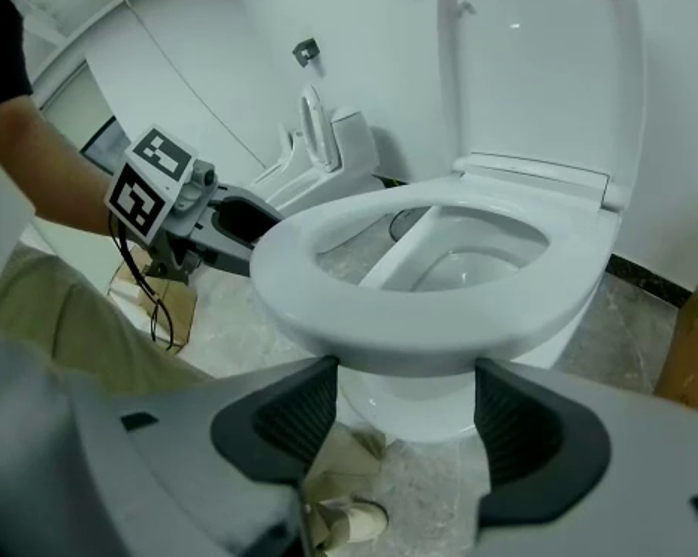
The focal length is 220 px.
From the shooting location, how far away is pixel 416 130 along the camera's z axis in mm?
904

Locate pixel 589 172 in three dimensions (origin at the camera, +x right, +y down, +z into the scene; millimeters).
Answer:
(416, -179, 227)

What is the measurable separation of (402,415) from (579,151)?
1.665 ft

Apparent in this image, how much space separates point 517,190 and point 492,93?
8.41 inches

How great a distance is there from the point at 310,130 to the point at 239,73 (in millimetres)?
1554

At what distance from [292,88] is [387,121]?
142.2 cm

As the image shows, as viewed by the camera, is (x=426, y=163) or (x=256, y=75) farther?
(x=256, y=75)

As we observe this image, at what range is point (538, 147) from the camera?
0.948 ft

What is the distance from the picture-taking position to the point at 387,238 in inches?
48.01

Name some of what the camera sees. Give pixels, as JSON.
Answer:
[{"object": "seat", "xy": [429, 294]}]

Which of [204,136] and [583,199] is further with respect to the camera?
[204,136]

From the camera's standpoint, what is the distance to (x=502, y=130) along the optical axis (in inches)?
13.11

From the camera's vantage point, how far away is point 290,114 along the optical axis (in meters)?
2.091

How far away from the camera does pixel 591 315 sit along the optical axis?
1.521 ft

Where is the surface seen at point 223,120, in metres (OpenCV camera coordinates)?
(-1.357, -1.527, 1.904)

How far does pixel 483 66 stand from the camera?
0.275 m

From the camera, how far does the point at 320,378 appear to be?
0.086m

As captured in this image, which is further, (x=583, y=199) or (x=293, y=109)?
(x=293, y=109)
